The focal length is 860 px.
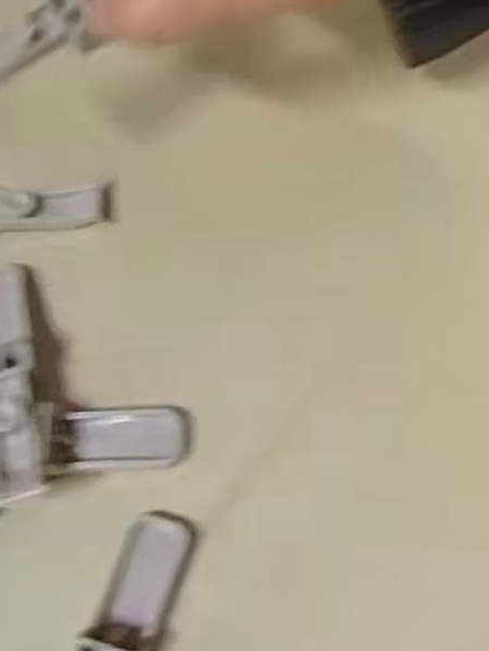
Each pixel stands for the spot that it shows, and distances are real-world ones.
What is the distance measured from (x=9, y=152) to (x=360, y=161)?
0.473 ft

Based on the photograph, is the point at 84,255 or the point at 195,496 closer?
the point at 195,496

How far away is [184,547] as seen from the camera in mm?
285

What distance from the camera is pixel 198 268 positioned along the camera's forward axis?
338 mm

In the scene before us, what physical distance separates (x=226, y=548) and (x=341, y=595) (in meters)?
0.04

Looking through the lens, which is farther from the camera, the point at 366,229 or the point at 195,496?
the point at 366,229

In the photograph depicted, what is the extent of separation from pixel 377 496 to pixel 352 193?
121mm

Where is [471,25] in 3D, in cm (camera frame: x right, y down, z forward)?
(8.1, -10.7, 30.8)

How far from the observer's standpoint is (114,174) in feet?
1.17

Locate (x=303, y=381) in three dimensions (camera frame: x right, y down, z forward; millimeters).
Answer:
(22, 21, 315)

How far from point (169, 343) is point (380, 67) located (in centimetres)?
14.9

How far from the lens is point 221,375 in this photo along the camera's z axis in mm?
317

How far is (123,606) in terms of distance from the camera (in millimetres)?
277

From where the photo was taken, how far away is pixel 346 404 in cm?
31.0

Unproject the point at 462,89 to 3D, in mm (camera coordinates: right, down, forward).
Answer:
(89, -96, 353)

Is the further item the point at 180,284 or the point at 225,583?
the point at 180,284

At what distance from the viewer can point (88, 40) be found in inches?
11.67

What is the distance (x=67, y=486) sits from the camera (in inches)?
11.68

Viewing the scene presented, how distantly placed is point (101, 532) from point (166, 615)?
37 mm

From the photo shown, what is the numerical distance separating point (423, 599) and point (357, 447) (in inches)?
2.24

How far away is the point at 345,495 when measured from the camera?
0.29 metres
